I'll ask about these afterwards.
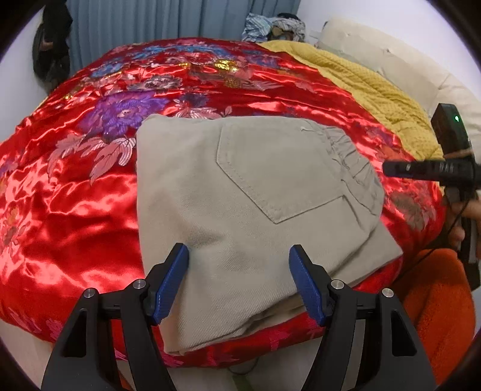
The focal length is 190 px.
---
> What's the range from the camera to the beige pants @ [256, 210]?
Approximately 143 mm.
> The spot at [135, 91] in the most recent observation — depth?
Approximately 304 mm.
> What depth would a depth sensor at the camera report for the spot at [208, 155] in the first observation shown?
Approximately 161 mm.
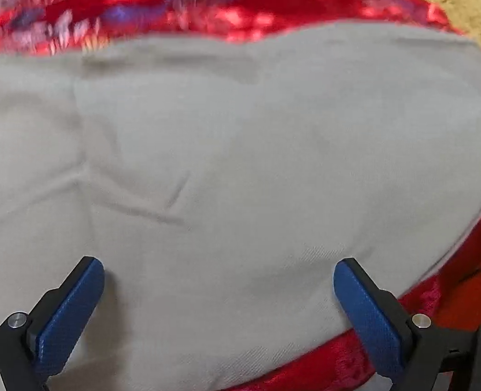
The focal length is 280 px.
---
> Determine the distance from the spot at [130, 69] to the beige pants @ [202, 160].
Approximately 83 mm.
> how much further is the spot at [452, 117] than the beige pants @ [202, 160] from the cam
Approximately 59 mm.
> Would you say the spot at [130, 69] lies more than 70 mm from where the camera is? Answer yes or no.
Yes.
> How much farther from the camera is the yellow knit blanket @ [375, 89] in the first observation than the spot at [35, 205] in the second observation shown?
502 mm.
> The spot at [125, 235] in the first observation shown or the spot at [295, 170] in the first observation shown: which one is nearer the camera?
The spot at [125, 235] in the first observation shown.
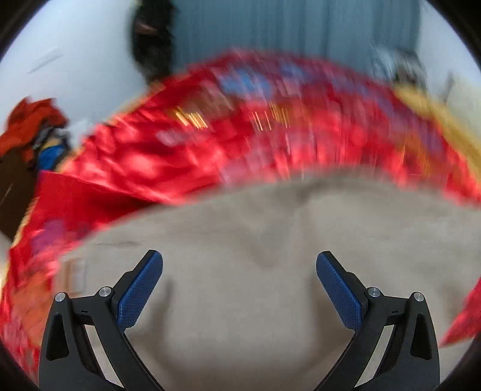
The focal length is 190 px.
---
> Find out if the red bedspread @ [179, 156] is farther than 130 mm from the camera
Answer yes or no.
Yes.
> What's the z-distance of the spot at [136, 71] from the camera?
Approximately 1463 mm.
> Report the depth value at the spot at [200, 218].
Approximately 165 mm.
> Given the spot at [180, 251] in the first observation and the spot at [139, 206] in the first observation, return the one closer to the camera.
The spot at [180, 251] in the first observation.
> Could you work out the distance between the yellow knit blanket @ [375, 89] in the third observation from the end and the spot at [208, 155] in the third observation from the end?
Approximately 980 mm.
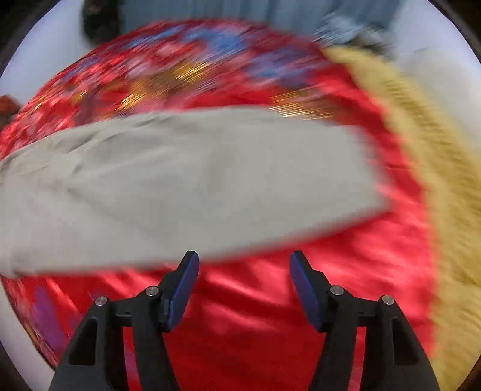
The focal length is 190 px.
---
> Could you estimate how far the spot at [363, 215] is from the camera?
Approximately 231 mm.
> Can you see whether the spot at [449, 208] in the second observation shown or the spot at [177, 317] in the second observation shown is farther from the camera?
The spot at [449, 208] in the second observation shown.
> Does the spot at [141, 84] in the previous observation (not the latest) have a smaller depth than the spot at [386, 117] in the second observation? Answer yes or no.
No.
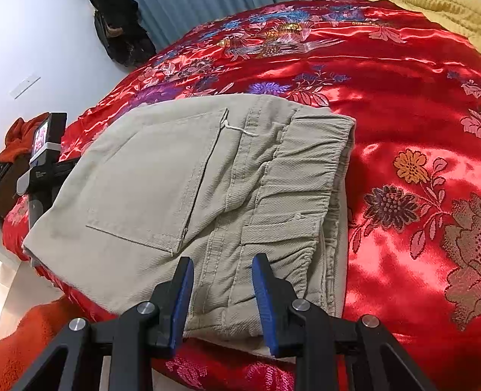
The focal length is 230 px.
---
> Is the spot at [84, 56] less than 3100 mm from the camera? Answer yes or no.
Yes.
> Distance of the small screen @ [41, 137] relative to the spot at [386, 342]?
Approximately 403 mm.
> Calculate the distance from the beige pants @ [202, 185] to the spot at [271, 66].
Approximately 283 mm.
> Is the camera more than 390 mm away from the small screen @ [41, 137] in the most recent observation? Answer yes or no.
No.
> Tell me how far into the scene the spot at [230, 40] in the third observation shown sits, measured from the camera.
Approximately 1450 mm.
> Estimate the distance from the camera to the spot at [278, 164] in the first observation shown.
Approximately 173 mm.
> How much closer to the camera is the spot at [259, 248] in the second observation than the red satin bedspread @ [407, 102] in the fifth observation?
66 mm.
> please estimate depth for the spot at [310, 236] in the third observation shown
Approximately 150 mm.
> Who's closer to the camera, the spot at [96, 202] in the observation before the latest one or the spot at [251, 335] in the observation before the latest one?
The spot at [251, 335] in the observation before the latest one.
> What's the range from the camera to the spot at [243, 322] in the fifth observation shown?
Approximately 103 mm.
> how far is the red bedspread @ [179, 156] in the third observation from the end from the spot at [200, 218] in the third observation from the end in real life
Approximately 95 mm.
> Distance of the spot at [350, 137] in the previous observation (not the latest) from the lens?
Approximately 309 mm.
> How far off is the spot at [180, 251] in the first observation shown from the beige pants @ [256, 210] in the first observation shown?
Approximately 67 mm.
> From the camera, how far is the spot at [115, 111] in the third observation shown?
Approximately 1440 mm.
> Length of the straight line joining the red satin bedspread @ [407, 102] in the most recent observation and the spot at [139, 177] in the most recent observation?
Approximately 271 mm.
